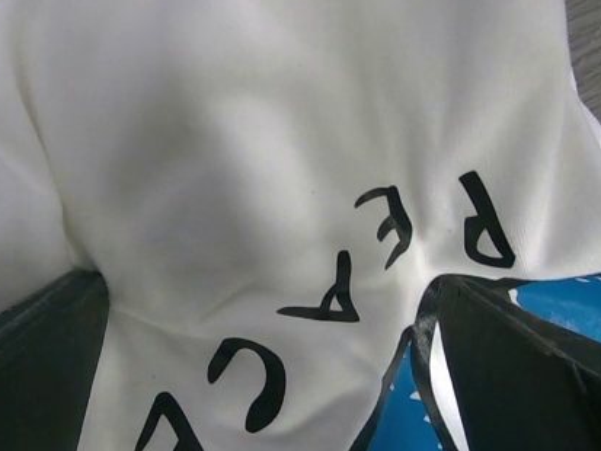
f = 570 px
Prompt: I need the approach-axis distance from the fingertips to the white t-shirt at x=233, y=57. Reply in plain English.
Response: The fingertips would draw even with the white t-shirt at x=233, y=57 after a forward move of 2.4 cm.

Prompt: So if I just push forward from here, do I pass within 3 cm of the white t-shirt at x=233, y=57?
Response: No

